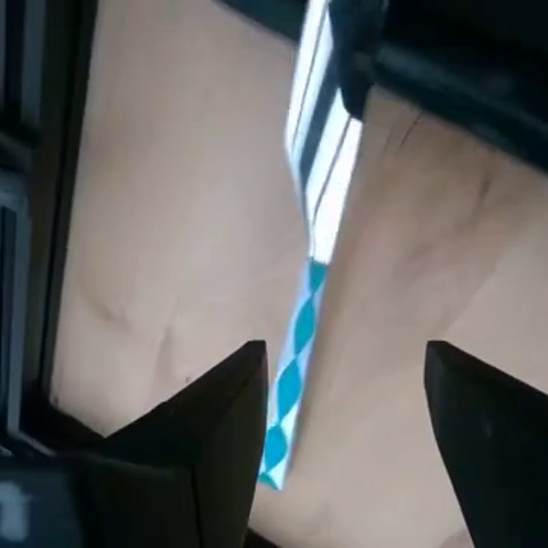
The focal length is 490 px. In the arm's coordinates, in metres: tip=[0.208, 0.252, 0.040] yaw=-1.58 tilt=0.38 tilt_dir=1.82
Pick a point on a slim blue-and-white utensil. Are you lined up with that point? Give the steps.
Slim blue-and-white utensil: pixel (305, 318)
Spot straight below the gripper: (400, 269)
Gap right in the picture ≈ -0.030 m
Gap up in the picture ≈ -0.020 m
Picture right, in the arm's axes = (cos(yaw), sin(yaw)) = (cos(-1.58), sin(-1.58)) = (-0.009, -1.000)
Picture up, in the arm's axes = (-sin(yaw), cos(yaw)) = (1.000, -0.009)
Move = gap right × picture right + gap up × picture up = -0.030 × (-0.009, -1.000) + (-0.020) × (1.000, -0.009) = (-0.020, 0.030) m
Goal = tip + move = (0.208, 0.252) + (-0.020, 0.030) = (0.188, 0.282) m
Distance to move = √((-0.020)² + 0.030²) = 0.036 m
Lined up (within 0.02 m)? 0.036 ≥ 0.02, so no
